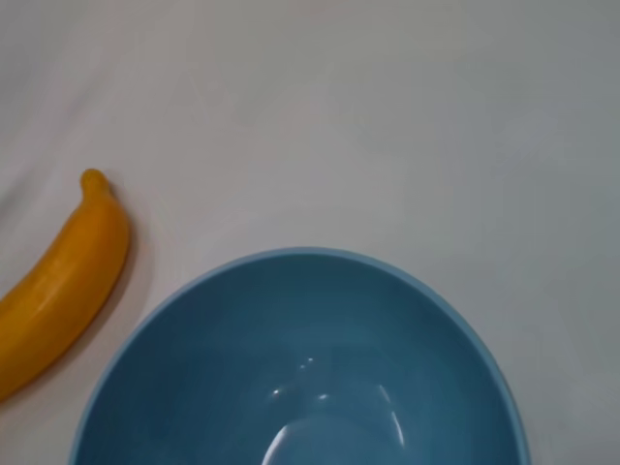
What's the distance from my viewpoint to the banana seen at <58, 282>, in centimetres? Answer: ~29.9 cm.
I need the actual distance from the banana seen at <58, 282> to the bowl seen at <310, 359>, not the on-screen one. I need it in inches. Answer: ~5.5 in.
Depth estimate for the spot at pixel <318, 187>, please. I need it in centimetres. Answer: ~31.4 cm.
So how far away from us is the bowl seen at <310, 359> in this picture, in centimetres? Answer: ~25.4 cm.
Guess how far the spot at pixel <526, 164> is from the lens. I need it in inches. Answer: ~11.2 in.
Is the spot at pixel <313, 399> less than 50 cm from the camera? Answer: Yep.
